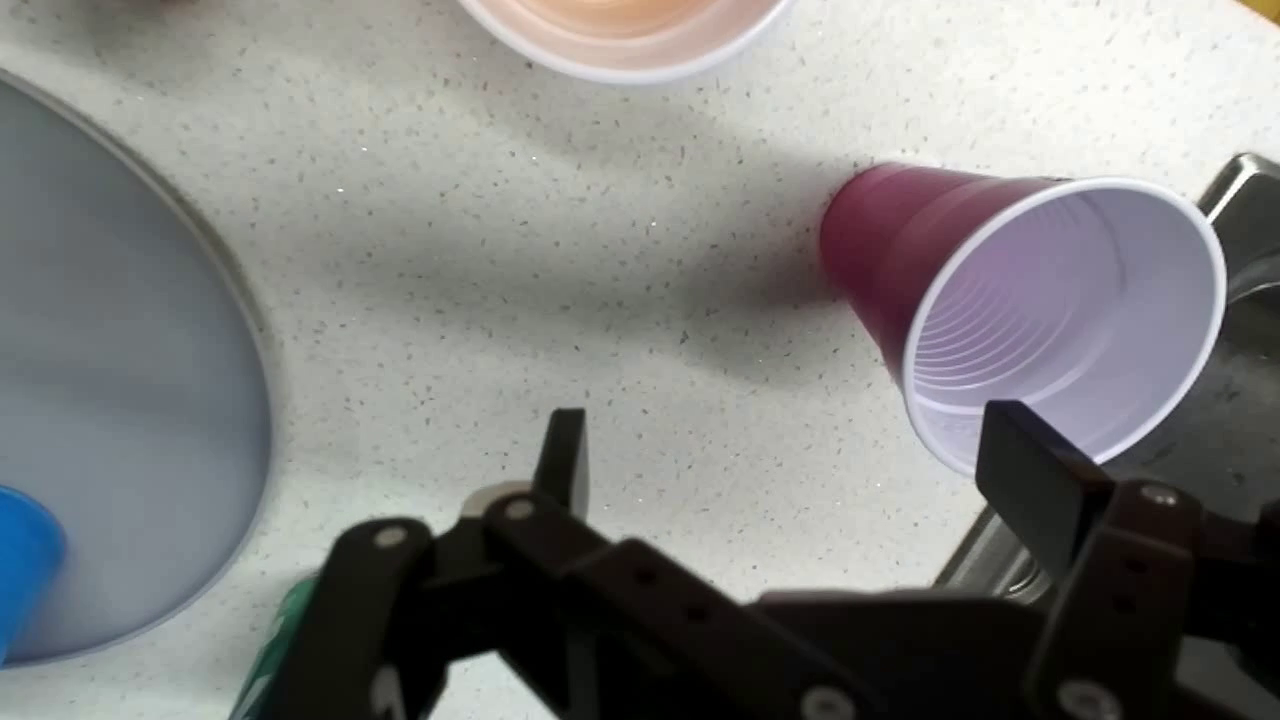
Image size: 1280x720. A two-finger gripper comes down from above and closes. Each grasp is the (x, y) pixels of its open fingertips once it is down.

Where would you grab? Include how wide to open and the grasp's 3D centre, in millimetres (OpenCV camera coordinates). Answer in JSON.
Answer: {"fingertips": [[180, 268], [252, 238]], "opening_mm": 29, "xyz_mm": [-158, -40, 271]}

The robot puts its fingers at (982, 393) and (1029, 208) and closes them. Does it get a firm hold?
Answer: No

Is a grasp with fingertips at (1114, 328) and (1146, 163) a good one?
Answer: No

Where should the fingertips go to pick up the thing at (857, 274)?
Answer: [[979, 432], [1034, 157]]

